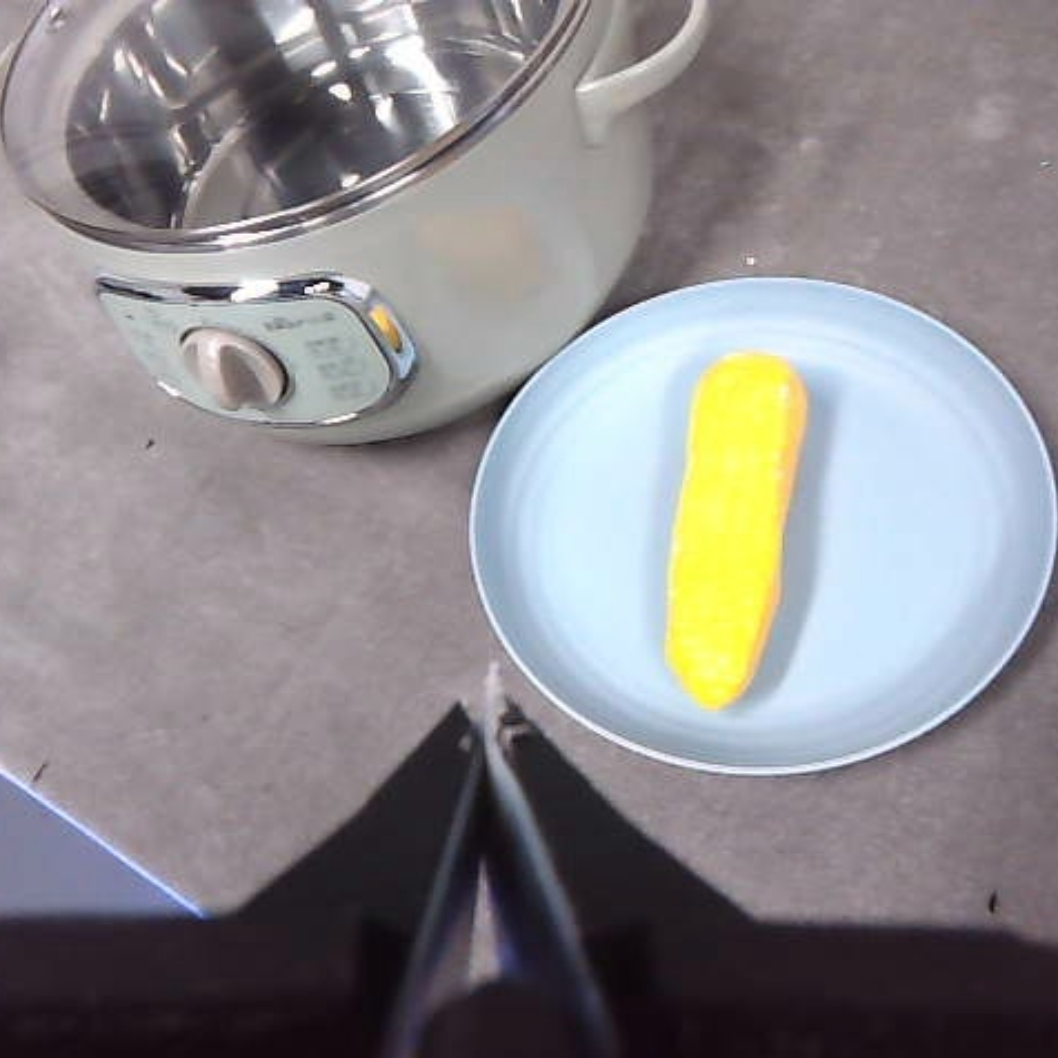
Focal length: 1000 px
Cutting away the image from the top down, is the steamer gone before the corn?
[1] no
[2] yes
2
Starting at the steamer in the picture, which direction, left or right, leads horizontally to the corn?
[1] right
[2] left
1
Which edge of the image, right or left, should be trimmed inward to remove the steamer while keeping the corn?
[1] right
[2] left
2
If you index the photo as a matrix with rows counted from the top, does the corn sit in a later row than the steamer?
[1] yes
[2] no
1
